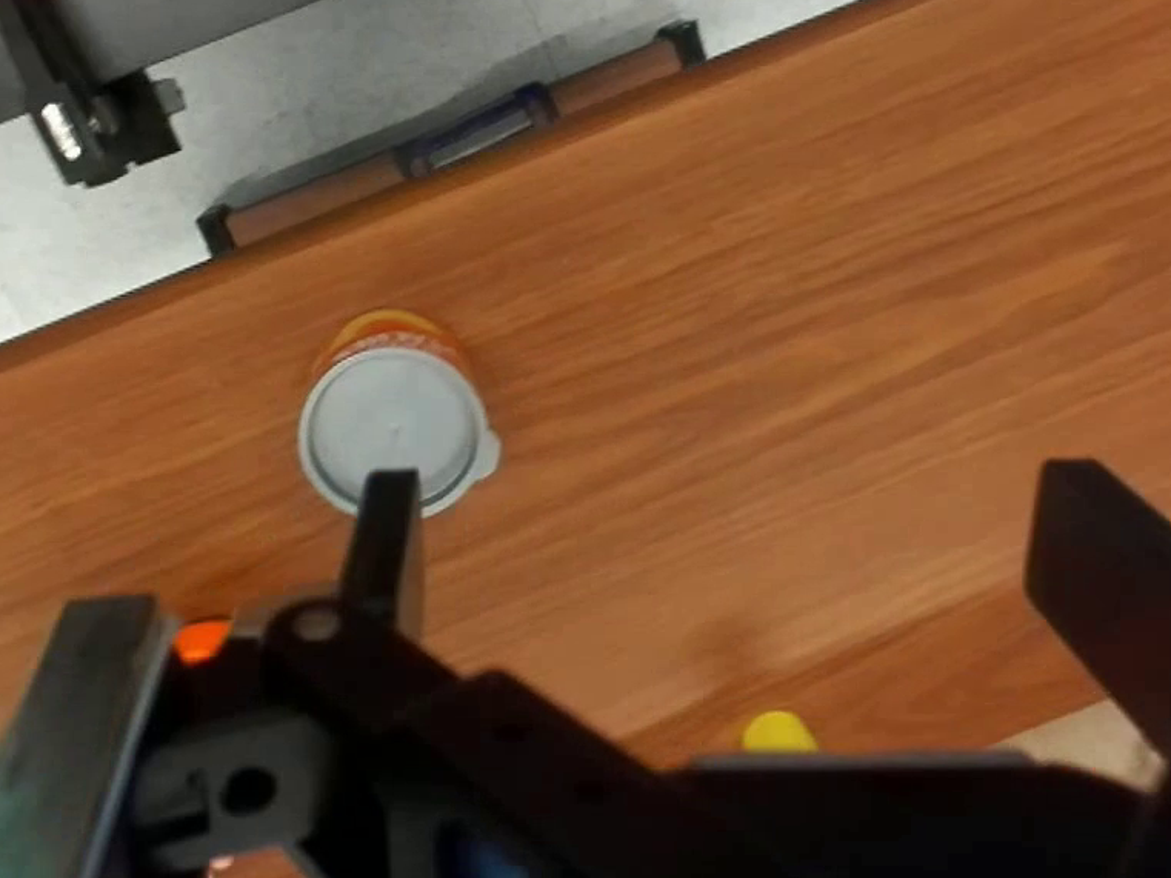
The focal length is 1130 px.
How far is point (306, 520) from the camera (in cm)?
45.5
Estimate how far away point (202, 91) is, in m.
1.09
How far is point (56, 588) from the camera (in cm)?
45.2
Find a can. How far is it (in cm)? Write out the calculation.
Position in the image: (396, 419)
Opposite edges: (302, 412), (485, 412)
Size in the image = 485 − 302 = 183 px
Real size ≈ 6.2 cm
Distance = focal length × real size ÷ size in the image = 1130 × 6.2 ÷ 183 = 38.3 cm
